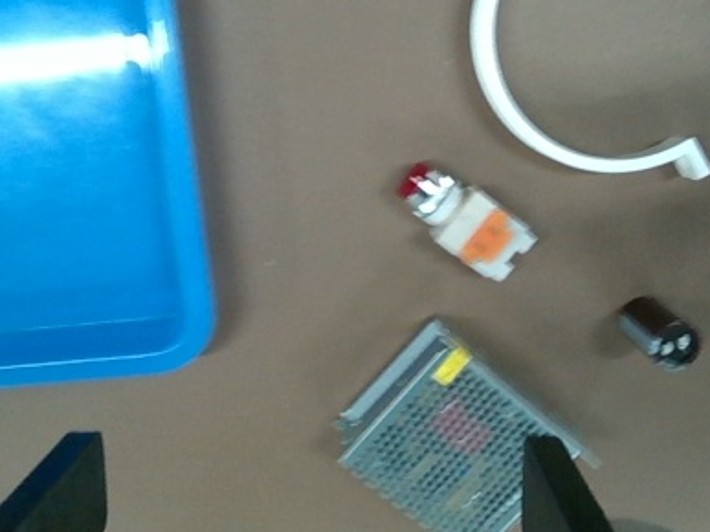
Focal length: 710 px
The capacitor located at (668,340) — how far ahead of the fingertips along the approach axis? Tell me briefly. Roughly 238 mm.
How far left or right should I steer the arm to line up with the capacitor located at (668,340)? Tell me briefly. About 187 mm right, I think.
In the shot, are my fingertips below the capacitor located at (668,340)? Yes.
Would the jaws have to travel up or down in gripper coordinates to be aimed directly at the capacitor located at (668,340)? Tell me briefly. The gripper should go down.
